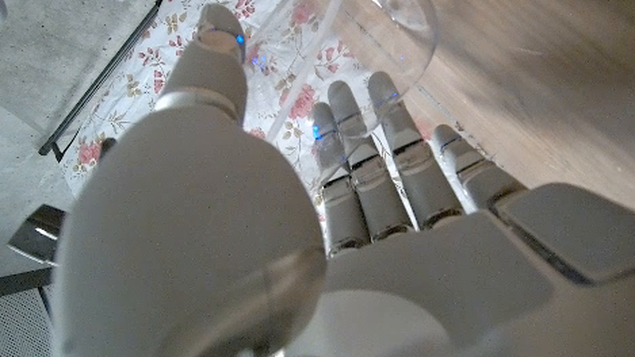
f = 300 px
the point at 15,61 camera range - 80.0 cm.
the point at 580,102 to the point at 569,215 straight line - 6.0 cm.
foreground pick, the point at 593,212 vs the point at 482,198 - The point at 593,212.
est. distance the point at 630,93 to the point at 593,212 - 4.4 cm.
